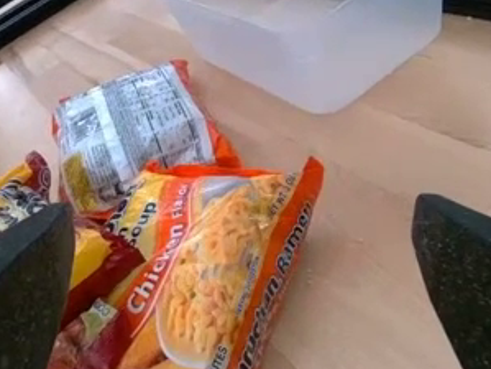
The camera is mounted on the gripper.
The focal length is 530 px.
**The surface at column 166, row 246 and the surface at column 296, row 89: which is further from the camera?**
surface at column 296, row 89

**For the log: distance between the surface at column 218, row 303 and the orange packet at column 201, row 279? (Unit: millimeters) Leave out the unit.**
13

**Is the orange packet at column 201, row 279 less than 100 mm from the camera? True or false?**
False.

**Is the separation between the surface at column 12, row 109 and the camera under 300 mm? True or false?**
False.

